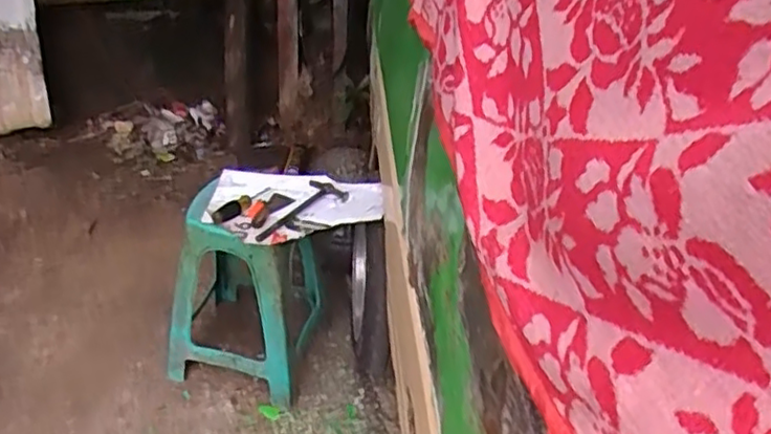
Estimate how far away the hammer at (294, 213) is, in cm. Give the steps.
Edge pixels: (254, 238), (348, 192)
True size across the line of sight ≈ 23.4 cm
Size in the image = √((348 - 254)² + (238 - 192)²) = 105 px
Focal length ≈ 690 px
Depth = focal length × true size / size in the image = 690 × 23.4 / 105 = 153.8 cm
